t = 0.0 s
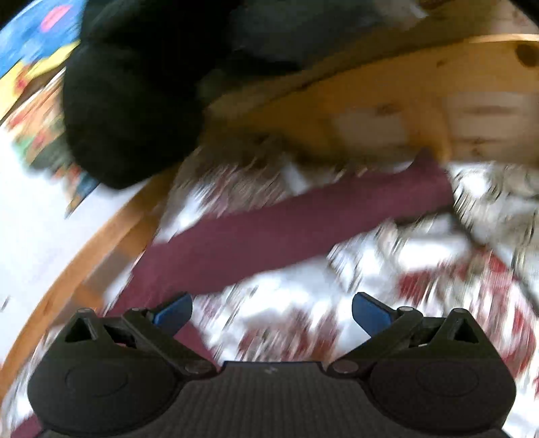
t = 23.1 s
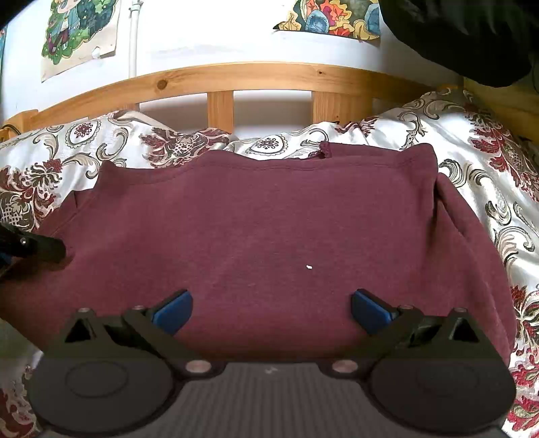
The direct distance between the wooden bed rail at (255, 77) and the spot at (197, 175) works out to 0.255 metres.
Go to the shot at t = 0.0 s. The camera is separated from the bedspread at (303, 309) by 0.252 metres.
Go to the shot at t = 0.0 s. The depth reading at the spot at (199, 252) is 0.383 metres.
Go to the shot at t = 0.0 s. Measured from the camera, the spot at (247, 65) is 0.264 metres away.
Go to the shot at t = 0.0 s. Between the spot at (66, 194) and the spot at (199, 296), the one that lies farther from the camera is the spot at (66, 194).
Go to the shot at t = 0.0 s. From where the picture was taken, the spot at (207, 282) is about 0.351 metres away.
